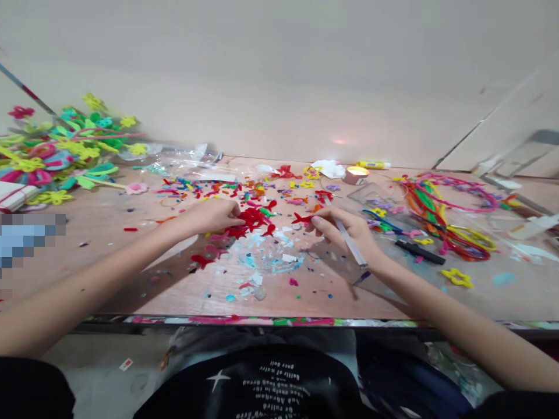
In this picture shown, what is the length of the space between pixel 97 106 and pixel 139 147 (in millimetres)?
148

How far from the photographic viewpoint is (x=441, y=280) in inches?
11.65

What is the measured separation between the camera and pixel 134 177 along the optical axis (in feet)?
1.567

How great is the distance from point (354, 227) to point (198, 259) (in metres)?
0.242

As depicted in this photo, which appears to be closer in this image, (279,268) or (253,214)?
(279,268)

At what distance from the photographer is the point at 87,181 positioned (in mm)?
415

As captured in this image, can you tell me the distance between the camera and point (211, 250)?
1.010 feet

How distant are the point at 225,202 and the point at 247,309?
20.5cm

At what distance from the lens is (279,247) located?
0.327 m

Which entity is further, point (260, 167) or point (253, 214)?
point (260, 167)

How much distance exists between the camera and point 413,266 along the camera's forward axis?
316 mm

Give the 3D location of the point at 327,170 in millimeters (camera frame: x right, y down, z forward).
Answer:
(143, -154, 560)

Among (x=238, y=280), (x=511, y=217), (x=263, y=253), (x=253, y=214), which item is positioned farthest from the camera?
(x=511, y=217)

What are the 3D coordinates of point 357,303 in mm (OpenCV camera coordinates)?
(108, 174, 255)

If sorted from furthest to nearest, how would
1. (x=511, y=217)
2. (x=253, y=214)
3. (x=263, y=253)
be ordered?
(x=511, y=217) > (x=253, y=214) > (x=263, y=253)

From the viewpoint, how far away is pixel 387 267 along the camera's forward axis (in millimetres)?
216

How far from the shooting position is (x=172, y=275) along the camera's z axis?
0.271 m

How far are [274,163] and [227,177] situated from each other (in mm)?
199

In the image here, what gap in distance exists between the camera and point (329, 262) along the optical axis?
1.010 feet

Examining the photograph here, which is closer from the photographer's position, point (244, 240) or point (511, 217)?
point (244, 240)

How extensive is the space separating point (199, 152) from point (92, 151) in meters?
0.230

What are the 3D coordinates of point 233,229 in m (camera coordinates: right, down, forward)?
(-0.084, 0.049, 0.336)

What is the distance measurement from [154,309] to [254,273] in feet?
0.447
